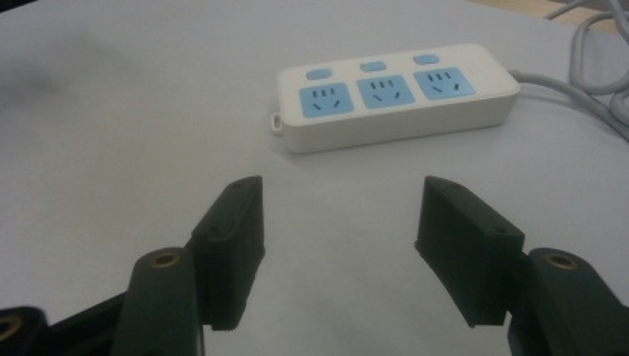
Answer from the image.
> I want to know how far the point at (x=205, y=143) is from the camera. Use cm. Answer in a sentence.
Looking through the camera, the point at (x=205, y=143) is about 24.8cm away.
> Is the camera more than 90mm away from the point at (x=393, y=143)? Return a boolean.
true
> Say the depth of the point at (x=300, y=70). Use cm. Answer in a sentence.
Looking through the camera, the point at (x=300, y=70) is about 25.1cm away.
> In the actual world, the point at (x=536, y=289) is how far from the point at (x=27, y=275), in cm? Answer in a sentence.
The estimated distance from the point at (x=27, y=275) to the point at (x=536, y=289) is 24.8cm.
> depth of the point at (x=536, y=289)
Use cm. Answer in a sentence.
The camera is separated from the point at (x=536, y=289) by 6.1cm.
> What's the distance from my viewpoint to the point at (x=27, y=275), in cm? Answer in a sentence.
The estimated depth of the point at (x=27, y=275) from the camera is 18.7cm.
